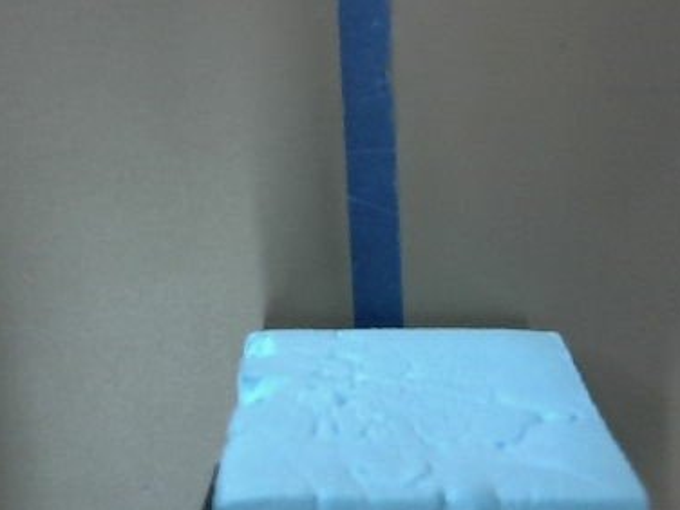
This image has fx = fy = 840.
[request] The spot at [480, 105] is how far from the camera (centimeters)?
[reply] 16 centimeters
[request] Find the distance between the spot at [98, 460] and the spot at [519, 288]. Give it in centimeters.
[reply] 10 centimeters
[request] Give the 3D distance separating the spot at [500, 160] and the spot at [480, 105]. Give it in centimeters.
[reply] 1 centimeter
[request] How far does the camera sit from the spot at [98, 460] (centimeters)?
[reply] 18 centimeters
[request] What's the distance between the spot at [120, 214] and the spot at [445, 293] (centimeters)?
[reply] 7 centimeters
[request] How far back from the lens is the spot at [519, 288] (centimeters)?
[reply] 17 centimeters
